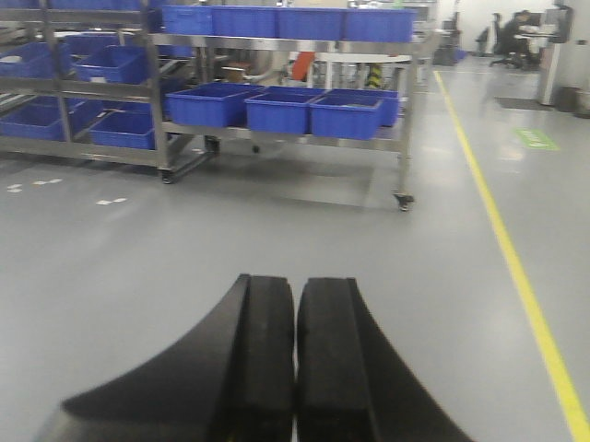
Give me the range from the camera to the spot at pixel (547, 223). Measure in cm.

237.5 cm

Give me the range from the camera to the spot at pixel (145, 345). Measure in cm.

145.7 cm

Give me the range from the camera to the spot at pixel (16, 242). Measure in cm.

210.0 cm

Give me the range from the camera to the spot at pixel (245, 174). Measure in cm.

302.1 cm

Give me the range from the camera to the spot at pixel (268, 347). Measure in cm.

9.3 cm

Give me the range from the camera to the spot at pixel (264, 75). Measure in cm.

339.9 cm

